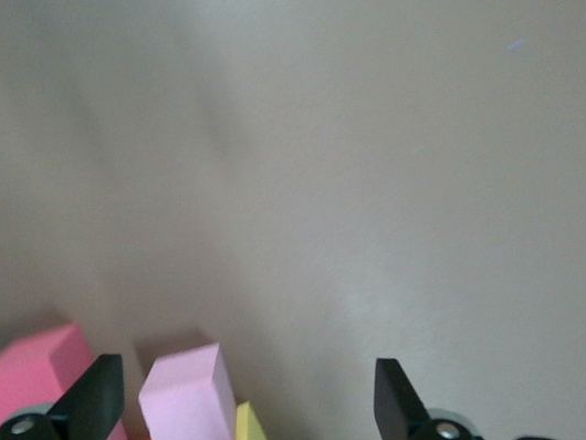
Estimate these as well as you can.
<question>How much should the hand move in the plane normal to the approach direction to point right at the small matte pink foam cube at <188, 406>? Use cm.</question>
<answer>Go 5.4 centimeters left and 8.9 centimeters down.</answer>
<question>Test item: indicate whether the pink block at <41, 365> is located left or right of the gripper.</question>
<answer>Looks like left.</answer>
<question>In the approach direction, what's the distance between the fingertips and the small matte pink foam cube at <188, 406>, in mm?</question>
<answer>Roughly 141 millimeters.</answer>
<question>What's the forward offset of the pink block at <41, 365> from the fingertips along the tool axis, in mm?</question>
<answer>147 millimeters along the approach axis.</answer>
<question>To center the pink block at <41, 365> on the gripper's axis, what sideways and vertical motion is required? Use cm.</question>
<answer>Move the gripper 16.5 centimeters left and 6.1 centimeters down.</answer>
